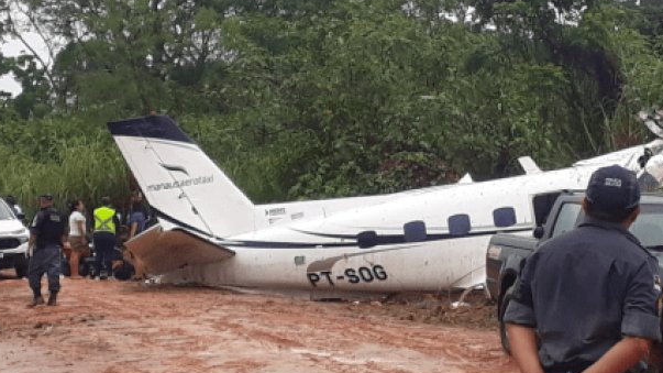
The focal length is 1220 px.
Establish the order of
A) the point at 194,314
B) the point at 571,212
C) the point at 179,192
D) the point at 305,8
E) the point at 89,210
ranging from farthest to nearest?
the point at 305,8 → the point at 89,210 → the point at 179,192 → the point at 194,314 → the point at 571,212

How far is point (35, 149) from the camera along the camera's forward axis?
40.1 metres

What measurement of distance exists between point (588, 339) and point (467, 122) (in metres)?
20.7

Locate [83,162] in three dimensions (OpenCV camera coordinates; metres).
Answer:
(-6.82, -0.66, 33.34)

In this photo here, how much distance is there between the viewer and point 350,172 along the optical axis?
86.4 ft

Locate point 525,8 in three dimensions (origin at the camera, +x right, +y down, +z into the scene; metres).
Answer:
(4.93, -4.54, 31.02)

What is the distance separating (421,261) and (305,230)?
6.11 ft

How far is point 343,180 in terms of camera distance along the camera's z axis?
26.3m

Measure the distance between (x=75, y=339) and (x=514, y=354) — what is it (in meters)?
10.5

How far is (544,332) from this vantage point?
4.76 meters

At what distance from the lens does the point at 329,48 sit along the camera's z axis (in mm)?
27367

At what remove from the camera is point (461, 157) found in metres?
25.3

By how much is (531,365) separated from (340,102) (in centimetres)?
2181

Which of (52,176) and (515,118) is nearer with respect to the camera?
(515,118)

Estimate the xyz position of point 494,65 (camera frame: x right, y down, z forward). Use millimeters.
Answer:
(3969, -2950, 29667)

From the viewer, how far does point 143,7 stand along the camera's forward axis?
151ft

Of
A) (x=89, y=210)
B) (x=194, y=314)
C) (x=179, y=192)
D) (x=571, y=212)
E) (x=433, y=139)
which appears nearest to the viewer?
(x=571, y=212)

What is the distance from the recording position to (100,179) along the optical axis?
1304 inches

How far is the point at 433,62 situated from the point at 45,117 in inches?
964

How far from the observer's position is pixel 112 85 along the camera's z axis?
4531cm

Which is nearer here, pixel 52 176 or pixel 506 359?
pixel 506 359

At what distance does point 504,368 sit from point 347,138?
15.0 meters

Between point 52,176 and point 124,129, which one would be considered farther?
point 52,176
